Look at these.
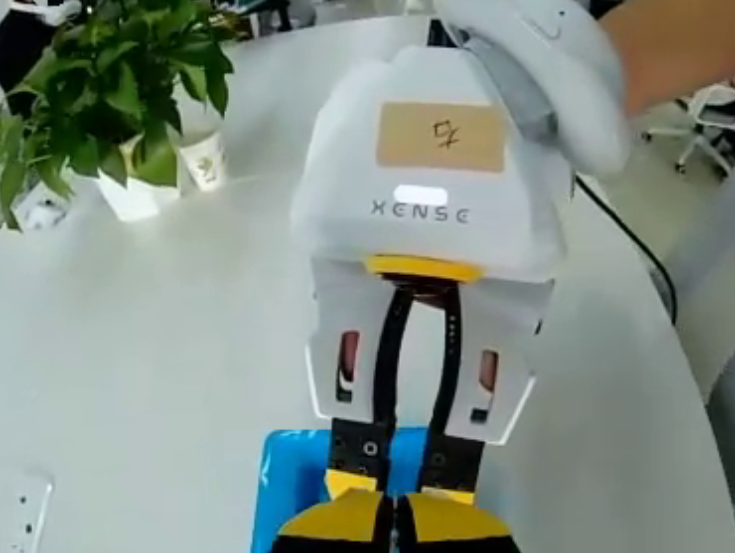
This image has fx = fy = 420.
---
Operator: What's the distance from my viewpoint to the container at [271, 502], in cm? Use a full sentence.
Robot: From the viewpoint of this photo, the container at [271, 502] is 21.8 cm away.
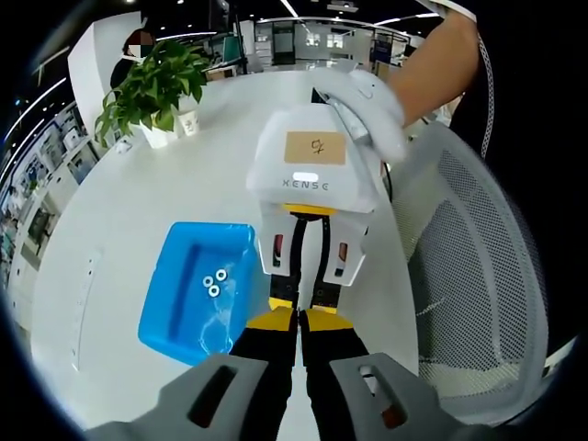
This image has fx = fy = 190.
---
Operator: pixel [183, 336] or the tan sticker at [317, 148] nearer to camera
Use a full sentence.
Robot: Of the tan sticker at [317, 148] and pixel [183, 336], the one nearer the lens is the tan sticker at [317, 148].
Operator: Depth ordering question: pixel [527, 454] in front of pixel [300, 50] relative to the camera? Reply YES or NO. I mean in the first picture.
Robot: YES
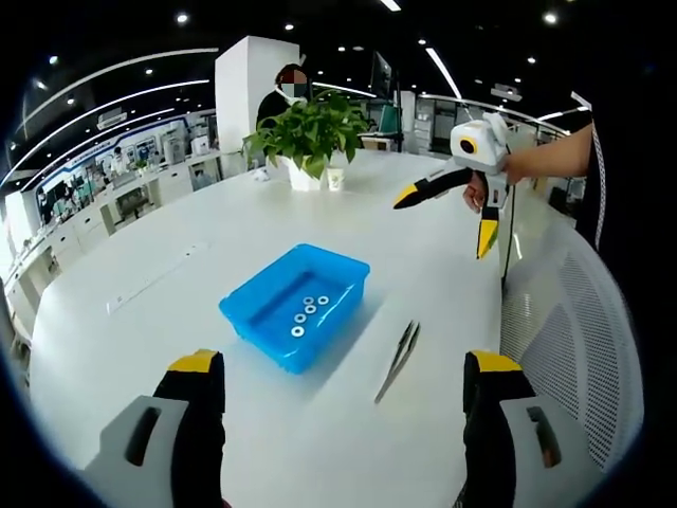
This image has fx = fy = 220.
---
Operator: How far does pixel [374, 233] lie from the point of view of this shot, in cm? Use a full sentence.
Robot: The depth of pixel [374, 233] is 47.9 cm.
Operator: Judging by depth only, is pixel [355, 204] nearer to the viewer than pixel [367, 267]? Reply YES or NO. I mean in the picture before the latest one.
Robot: YES
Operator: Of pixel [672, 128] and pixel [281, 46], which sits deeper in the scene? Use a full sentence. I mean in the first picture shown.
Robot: Seen from the camera, of pixel [672, 128] and pixel [281, 46] the further one is pixel [672, 128].
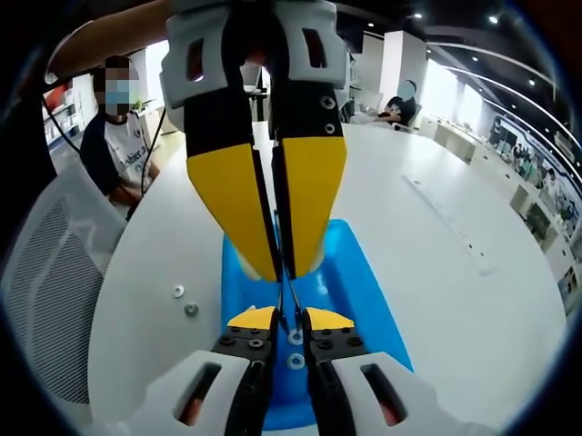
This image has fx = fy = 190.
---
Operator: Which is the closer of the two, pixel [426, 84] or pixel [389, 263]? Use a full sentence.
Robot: Of pixel [426, 84] and pixel [389, 263], nearest the camera position is pixel [389, 263].
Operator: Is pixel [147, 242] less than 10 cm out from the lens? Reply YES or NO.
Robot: NO
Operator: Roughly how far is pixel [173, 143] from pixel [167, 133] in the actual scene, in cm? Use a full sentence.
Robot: Pixel [167, 133] lies at a distance from pixel [173, 143] of about 88.8 cm.
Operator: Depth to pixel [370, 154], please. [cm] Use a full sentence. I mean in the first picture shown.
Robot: Pixel [370, 154] has a depth from the camera of 8.3 cm.
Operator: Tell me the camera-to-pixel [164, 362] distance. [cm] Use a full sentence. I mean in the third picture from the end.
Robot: Pixel [164, 362] sits 15.5 cm from the camera.
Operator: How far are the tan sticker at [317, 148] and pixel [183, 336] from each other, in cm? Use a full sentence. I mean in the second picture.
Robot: The distance of the tan sticker at [317, 148] from pixel [183, 336] is about 25.2 cm.
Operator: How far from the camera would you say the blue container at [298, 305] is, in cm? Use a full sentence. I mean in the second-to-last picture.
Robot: The blue container at [298, 305] lies at roughly 30.3 cm from the camera.
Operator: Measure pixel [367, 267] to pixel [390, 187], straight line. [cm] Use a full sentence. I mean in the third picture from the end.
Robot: The actual distance between pixel [367, 267] and pixel [390, 187] is close to 17.4 cm.
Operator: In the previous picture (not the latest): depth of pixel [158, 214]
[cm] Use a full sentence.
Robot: The range from the camera to pixel [158, 214] is 65.5 cm.
